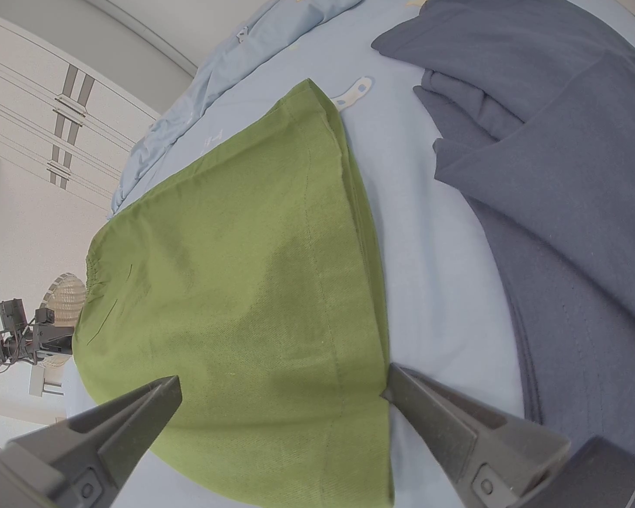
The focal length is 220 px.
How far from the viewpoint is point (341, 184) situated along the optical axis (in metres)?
0.109

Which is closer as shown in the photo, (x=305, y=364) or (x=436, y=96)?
(x=305, y=364)

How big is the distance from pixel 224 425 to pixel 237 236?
10.9 cm

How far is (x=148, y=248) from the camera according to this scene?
190 millimetres

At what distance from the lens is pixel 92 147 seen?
1.013m

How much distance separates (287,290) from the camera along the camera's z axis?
9.8cm

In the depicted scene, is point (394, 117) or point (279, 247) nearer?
point (279, 247)

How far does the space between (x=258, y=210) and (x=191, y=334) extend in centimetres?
8.5

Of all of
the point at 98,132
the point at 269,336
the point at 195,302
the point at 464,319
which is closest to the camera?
the point at 464,319

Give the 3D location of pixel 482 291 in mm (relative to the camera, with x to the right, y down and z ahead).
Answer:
(62, 13, 75)

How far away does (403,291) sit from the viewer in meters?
0.089

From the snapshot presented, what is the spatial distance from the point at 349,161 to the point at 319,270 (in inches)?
2.66

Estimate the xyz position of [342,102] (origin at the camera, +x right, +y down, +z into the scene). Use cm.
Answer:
(2.3, -12.0, 16.3)

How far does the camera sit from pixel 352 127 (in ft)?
0.474

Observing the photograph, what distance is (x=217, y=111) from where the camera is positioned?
0.370 metres

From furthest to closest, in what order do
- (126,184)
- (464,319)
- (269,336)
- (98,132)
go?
(98,132)
(126,184)
(269,336)
(464,319)

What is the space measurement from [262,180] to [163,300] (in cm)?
11.9

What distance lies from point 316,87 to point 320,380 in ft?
0.594

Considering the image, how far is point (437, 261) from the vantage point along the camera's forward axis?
88 mm

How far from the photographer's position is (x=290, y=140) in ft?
0.491

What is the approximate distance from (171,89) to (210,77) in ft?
3.440

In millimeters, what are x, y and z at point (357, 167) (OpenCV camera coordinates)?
(23, -48, 124)

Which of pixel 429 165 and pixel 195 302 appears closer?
pixel 429 165
